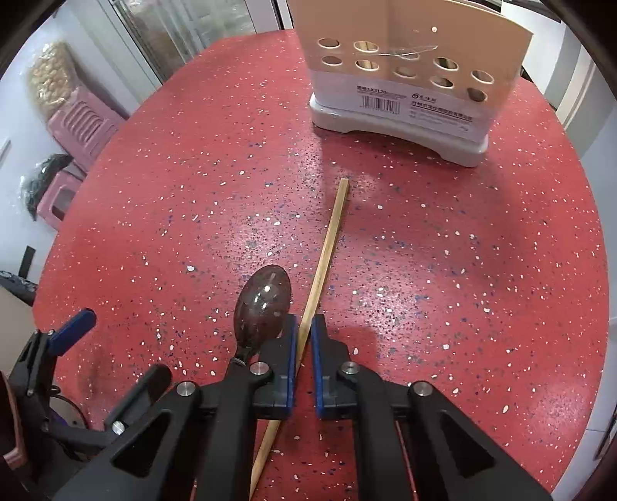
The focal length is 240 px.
The depth of the point at x=149, y=288 is 150 mm.
The camera sees the point at x=359, y=162 at a depth of 151 mm.
Seen from the camera, the point at x=358, y=119 lies at a depth of 148 mm.
